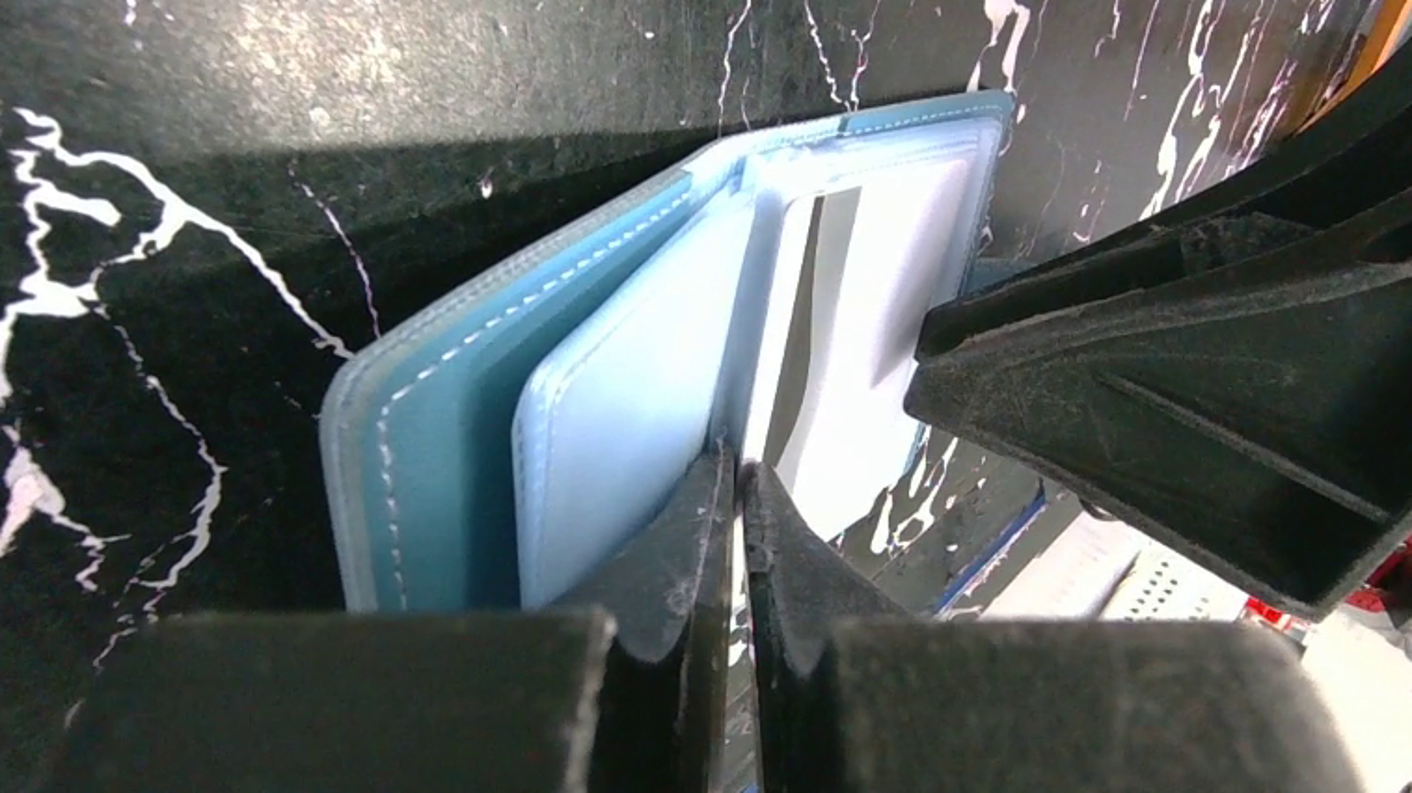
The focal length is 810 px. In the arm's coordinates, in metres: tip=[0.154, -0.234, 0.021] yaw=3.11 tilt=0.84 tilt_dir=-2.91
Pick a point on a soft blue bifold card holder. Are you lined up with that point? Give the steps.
Soft blue bifold card holder: pixel (706, 317)
Spot straight below the gripper: (706, 451)
Gap right in the image ≈ -0.006 m
Gap up in the image ≈ 0.038 m
Image right, in the arm's axes = (cos(yaw), sin(yaw)) = (cos(3.11), sin(3.11)) = (-1.000, 0.032)
Image up, in the arm's axes = (-sin(yaw), cos(yaw)) = (-0.032, -1.000)
Move = gap right × image right + gap up × image up = -0.006 × (-1.000, 0.032) + 0.038 × (-0.032, -1.000) = (0.005, -0.038) m
New position = tip + move = (0.154, -0.234) + (0.005, -0.038) = (0.159, -0.272) m
Length of the move = √(0.005² + (-0.038)²) = 0.038 m
Lined up (within 0.02 m)? 0.038 ≥ 0.02, so no
